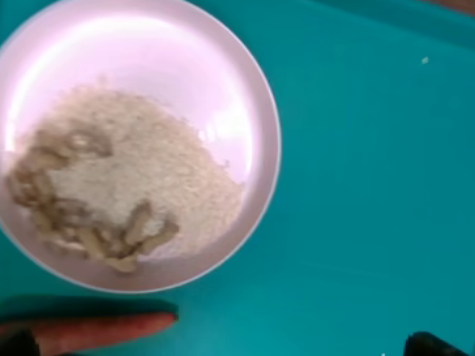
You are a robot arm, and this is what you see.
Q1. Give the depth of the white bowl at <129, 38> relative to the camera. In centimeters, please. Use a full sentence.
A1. The z-distance from the camera to the white bowl at <129, 38> is 26.5 cm.

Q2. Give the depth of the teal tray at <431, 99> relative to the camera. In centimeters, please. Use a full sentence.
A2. The z-distance from the camera to the teal tray at <431, 99> is 29.9 cm.

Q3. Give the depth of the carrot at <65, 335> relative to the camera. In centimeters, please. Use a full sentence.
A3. The z-distance from the camera to the carrot at <65, 335> is 26.8 cm.

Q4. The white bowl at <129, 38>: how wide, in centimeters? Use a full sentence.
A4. Width-wise, the white bowl at <129, 38> comes in at 18.6 cm.

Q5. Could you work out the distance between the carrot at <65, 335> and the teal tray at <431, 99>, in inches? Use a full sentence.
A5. The real-world distance between the carrot at <65, 335> and the teal tray at <431, 99> is approximately 11.6 in.

